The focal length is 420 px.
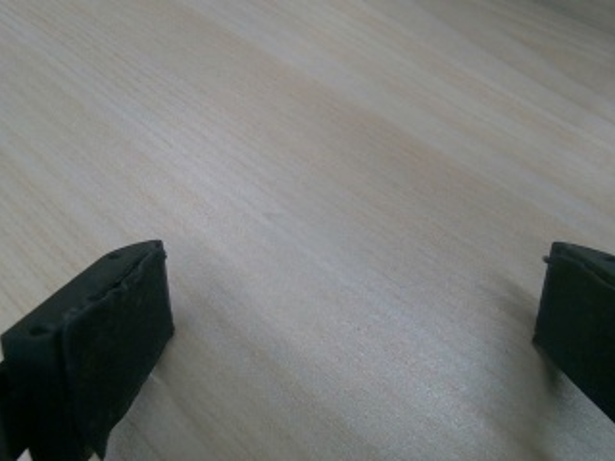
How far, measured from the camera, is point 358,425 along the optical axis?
92 mm

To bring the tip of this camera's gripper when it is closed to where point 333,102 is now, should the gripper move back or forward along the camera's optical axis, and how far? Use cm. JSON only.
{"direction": "forward", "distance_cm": 2.4}

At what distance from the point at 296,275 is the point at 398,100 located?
0.069 meters

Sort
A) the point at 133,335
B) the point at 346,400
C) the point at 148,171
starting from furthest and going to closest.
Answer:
the point at 148,171
the point at 346,400
the point at 133,335

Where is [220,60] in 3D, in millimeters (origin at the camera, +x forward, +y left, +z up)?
(146, 30, 59)

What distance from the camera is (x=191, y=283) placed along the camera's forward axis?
0.354 feet

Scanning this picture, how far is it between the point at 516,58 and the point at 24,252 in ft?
0.548

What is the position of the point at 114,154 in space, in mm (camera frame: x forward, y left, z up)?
(127, 58, 23)

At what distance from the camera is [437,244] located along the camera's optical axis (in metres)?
0.112

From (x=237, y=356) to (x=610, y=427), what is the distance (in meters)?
0.085

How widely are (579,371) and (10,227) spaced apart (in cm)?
14.0

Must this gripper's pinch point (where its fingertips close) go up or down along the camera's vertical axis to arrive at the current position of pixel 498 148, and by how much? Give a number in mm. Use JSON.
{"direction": "up", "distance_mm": 32}

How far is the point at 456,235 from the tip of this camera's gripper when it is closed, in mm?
31

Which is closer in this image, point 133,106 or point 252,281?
point 252,281

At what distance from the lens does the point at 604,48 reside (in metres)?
0.148

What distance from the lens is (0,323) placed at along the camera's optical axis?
0.337 ft

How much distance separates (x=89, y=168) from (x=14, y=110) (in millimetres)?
38

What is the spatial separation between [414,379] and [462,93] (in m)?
0.095

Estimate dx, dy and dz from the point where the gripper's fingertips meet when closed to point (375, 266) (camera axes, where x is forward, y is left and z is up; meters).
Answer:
(-0.002, -0.007, -0.003)

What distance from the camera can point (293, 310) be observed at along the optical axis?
104 millimetres

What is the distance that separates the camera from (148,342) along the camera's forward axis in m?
0.078

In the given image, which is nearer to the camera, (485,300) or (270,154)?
(485,300)

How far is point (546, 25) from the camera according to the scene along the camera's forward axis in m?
0.153

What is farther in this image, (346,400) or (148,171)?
(148,171)

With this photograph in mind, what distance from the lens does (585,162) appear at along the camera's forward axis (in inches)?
4.91

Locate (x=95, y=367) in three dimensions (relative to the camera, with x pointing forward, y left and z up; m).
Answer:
(0.063, 0.032, -0.021)

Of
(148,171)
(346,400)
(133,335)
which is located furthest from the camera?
(148,171)
